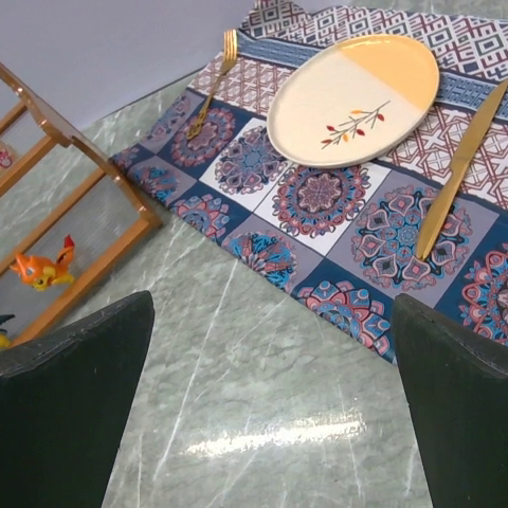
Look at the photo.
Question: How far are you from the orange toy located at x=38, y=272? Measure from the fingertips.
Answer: 44.4 centimetres

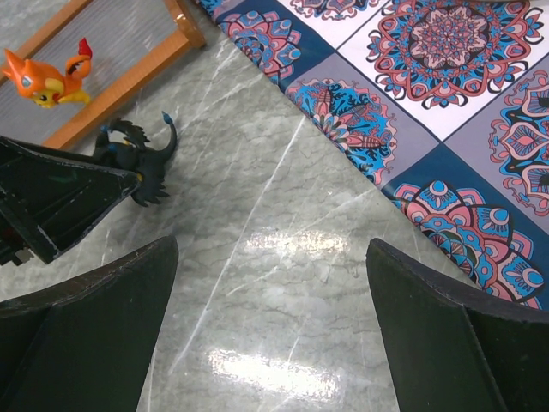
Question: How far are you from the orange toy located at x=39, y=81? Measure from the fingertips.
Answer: 28.8 centimetres

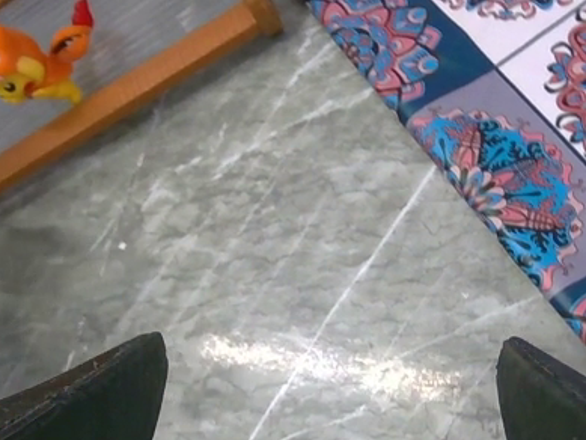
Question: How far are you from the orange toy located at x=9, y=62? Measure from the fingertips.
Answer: 28.7 centimetres

